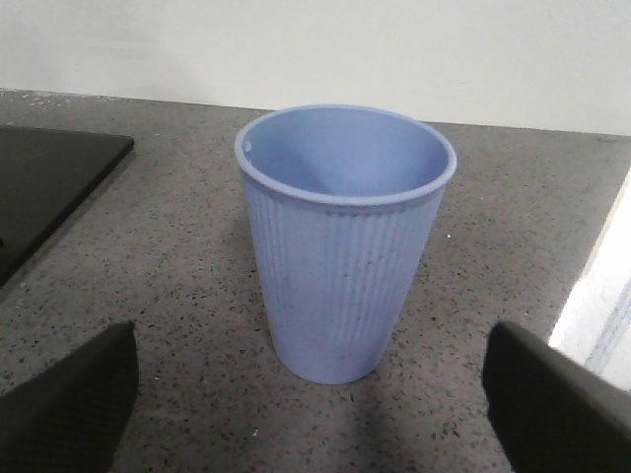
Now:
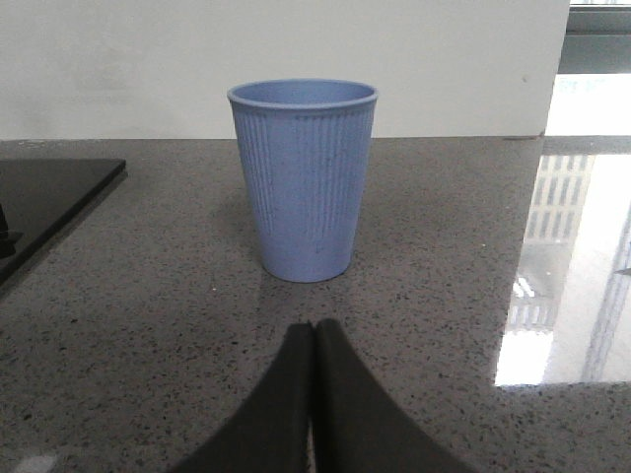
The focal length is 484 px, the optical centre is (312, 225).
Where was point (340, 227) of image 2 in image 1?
[377, 331]
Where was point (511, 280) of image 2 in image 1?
hidden
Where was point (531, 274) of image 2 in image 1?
hidden
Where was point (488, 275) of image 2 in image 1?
hidden
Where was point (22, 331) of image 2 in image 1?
out of view
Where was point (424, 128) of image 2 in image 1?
[496, 118]
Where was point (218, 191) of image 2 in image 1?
[235, 198]
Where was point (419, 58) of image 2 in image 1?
[505, 32]
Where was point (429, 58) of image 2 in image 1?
[517, 33]
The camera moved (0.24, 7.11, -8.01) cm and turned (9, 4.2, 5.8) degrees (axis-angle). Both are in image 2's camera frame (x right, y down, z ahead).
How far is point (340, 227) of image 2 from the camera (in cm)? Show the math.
In image 1: (377, 331)
Lens distortion: small
With the camera's turn undone = (377, 331) rotated by (-9, -4.2, -5.8) degrees = (358, 407)
Disparity in y = 407 − 227 = 180 px
Pixels from centre = 407 − 225 = 182 px
Depth = (focal length × move down − pixels from centre × move ahead) ÷ disparity = (484 × 7.11 − 182 × (-8.01)) ÷ 180 = (3441.24 − (-1457.82)) ÷ 180 = 4899.06 ÷ 180 = 27.2 cm
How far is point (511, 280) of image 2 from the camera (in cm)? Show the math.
In image 1: hidden, so can't triangulate
Depth ≈ 29.4 cm
